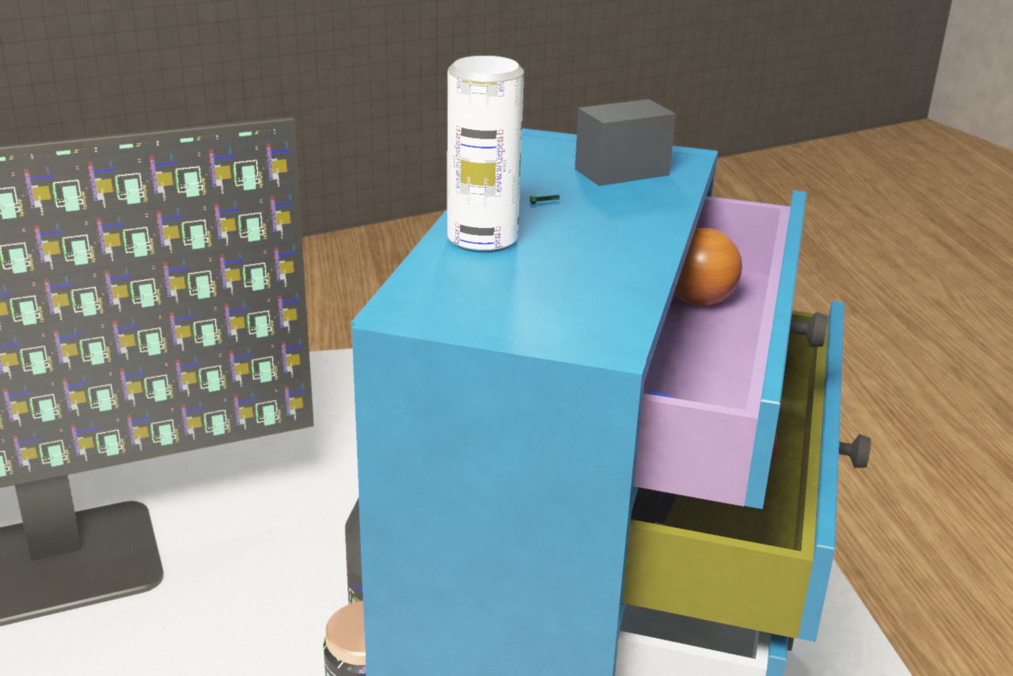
Determine whether the block at pixel (624,142) is positioned farther from the camera than the can at pixel (484,153). Write 1 for yes and 0 for no.
1
Determine whether the bolt at pixel (536,199) is positioned farther from the camera than the surface at (113,458). Write 1 for yes and 0 for no.
0
Determine whether the ball at pixel (709,268) is positioned farther from the camera than the surface at (944,356). Write 1 for yes and 0 for no.
0
